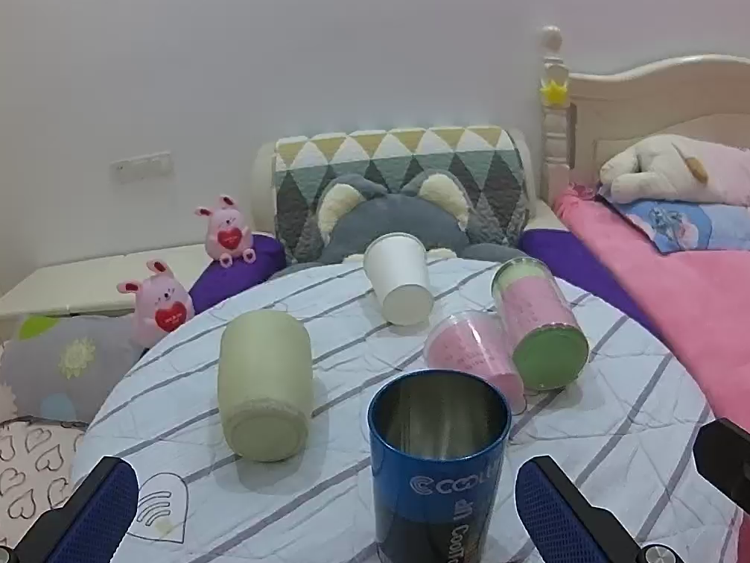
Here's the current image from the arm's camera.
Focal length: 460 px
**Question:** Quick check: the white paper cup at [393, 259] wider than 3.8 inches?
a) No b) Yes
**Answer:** a) No

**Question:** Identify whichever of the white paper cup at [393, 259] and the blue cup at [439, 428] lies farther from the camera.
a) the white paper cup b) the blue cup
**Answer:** a) the white paper cup

